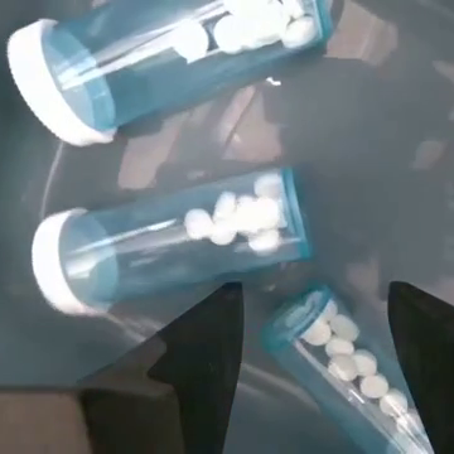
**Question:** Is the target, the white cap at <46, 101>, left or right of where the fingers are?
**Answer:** left

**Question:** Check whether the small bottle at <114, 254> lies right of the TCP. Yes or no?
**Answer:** no

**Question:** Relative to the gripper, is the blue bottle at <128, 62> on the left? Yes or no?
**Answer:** yes

